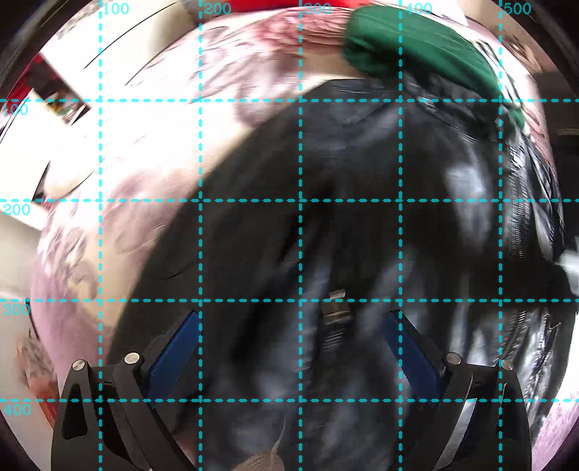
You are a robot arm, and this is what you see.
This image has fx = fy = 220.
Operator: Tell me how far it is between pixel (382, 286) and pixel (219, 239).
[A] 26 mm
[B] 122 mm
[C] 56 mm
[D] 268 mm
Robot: [B]
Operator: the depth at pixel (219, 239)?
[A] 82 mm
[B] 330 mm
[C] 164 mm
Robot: [C]
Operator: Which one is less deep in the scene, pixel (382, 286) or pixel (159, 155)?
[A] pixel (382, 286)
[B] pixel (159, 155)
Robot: [A]
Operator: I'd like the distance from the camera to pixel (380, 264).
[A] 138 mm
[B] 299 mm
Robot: [A]
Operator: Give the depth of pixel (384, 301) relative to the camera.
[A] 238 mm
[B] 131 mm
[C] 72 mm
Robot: [B]
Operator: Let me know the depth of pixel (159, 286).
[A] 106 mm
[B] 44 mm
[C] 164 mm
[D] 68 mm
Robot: [C]
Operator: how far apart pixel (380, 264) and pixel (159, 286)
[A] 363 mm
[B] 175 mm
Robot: [B]
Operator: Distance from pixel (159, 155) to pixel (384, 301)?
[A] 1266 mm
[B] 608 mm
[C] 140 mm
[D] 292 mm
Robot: [D]
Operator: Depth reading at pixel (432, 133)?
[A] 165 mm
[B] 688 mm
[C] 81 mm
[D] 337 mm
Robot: [A]
